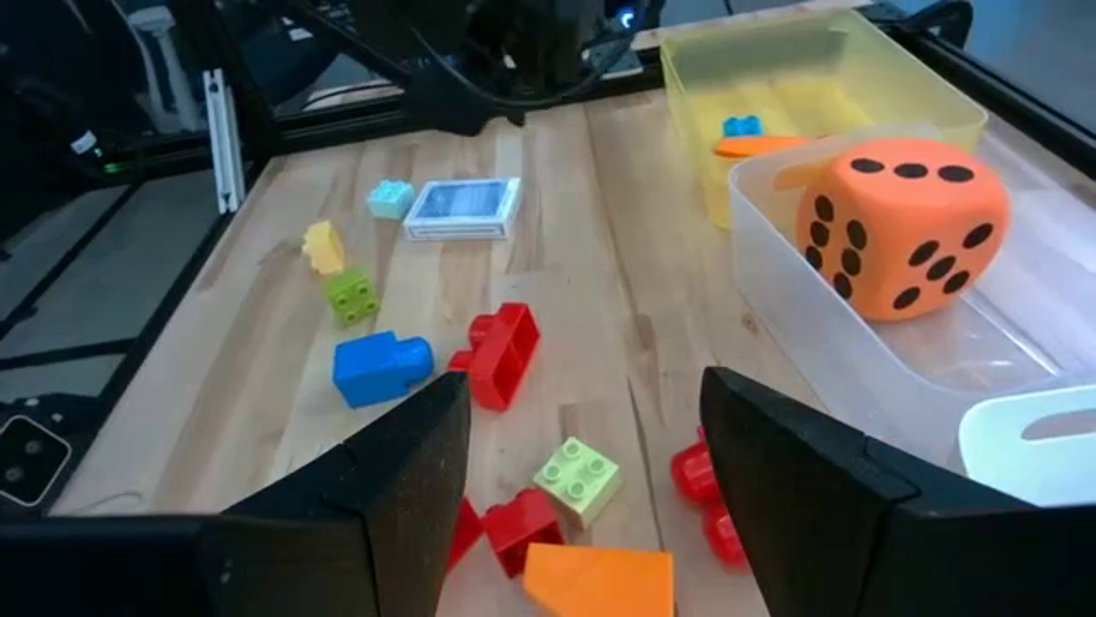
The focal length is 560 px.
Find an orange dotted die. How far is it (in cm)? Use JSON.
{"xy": [903, 208], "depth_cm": 28.7}
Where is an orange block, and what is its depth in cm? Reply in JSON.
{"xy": [588, 581], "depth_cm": 23.0}
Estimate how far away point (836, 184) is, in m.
0.317
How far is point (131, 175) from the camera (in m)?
0.685
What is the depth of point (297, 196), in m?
0.582
